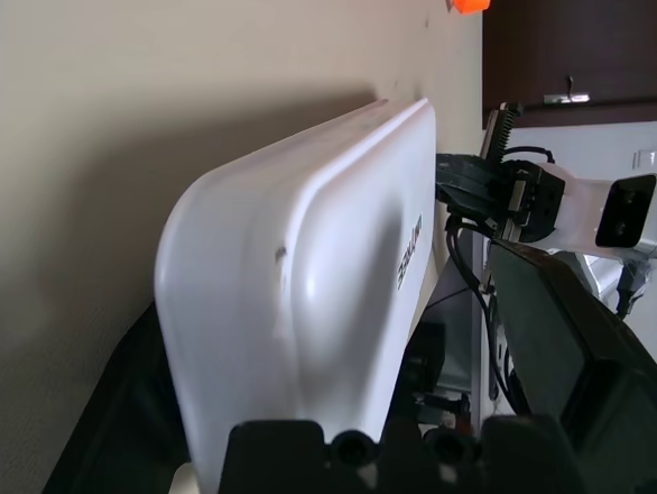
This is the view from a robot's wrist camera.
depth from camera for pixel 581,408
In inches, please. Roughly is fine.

3 inches.

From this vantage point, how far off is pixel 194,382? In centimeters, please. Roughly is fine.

8 centimeters.

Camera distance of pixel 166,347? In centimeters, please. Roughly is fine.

8 centimeters.

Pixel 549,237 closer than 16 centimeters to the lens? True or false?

False.

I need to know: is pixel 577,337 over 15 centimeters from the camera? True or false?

False.

